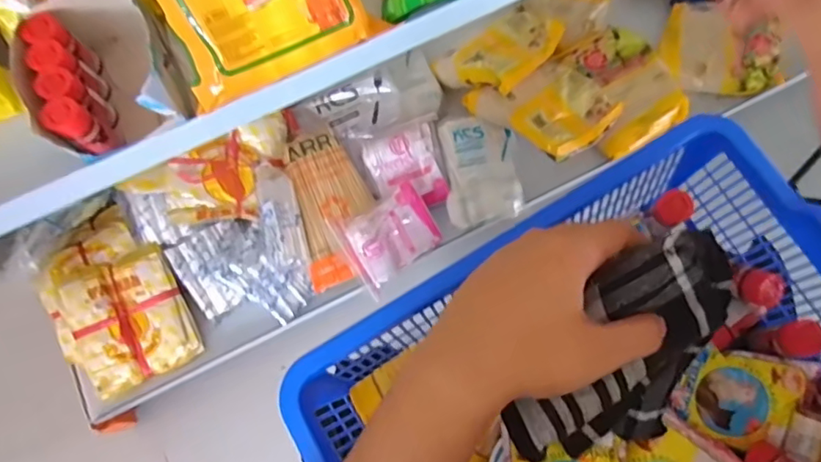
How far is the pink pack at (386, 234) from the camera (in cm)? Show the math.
Edge pixels: (350, 265), (431, 216)
Physical size ≈ 13.1 cm
Size in the image = √((431 − 350)² + (265 − 216)²) = 95 px
Focal length ≈ 560 px
Depth = focal length × physical size ÷ size in the image = 560 × 13.1 ÷ 95 = 77.2 cm
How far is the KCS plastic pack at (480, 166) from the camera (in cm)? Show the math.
Edge pixels: (469, 116), (489, 222)
Physical size ≈ 15.6 cm
Size in the image = √((489 − 469)² + (222 − 116)²) = 108 px
Depth = focal length × physical size ÷ size in the image = 560 × 15.6 ÷ 108 = 80.9 cm
